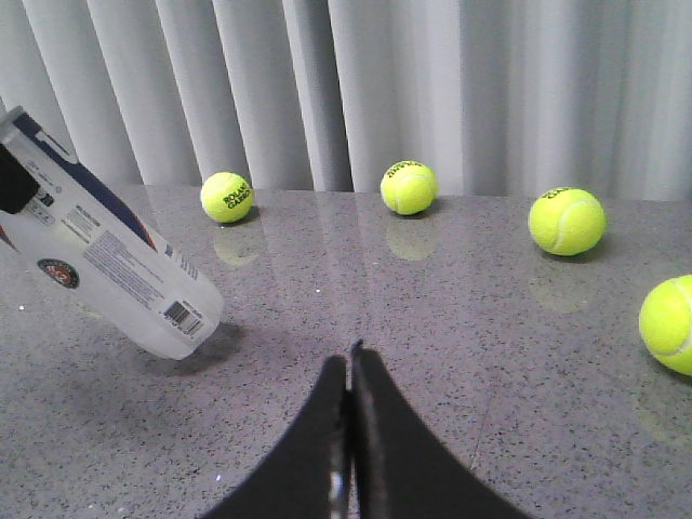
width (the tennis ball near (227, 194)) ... 2.6 in
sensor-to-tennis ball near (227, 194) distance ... 27.2 in
